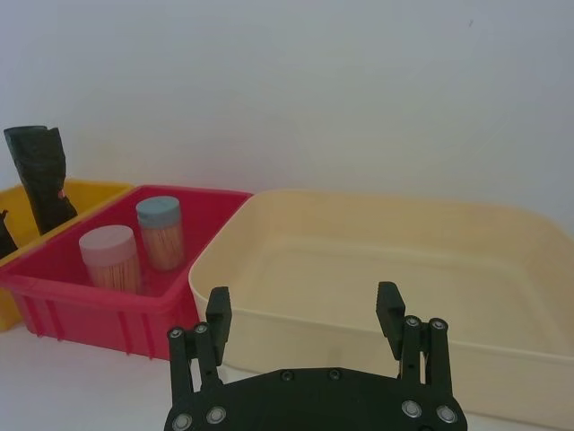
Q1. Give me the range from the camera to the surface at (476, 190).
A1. The camera is 448 millimetres from the surface at (476, 190).

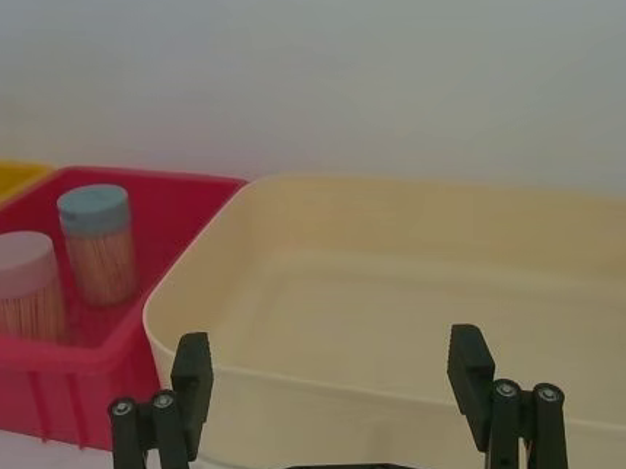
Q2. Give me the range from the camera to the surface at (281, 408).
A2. The camera is 256 millimetres from the surface at (281, 408).

